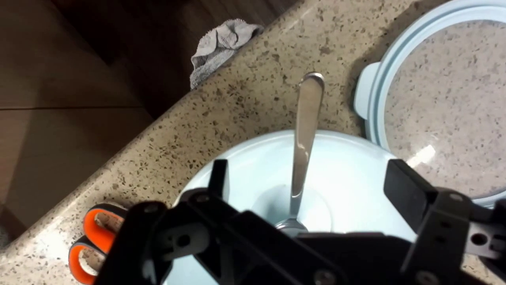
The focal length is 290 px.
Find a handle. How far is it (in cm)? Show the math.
Location: (368, 74)
Edges: (359, 115), (370, 64)
Apparent span = √((370 − 359)² + (115 − 64)²) = 52 px
True span ≈ 4.1 cm
Distance from the camera = focal length × true span ÷ apparent span = 290 × 4.1 ÷ 52 = 22.9 cm
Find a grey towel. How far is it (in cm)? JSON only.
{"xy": [220, 44], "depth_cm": 32.9}
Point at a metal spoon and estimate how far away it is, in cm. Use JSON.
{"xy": [308, 126], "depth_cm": 15.4}
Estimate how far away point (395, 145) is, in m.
0.25
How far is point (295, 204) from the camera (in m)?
0.21
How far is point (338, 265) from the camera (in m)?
0.08
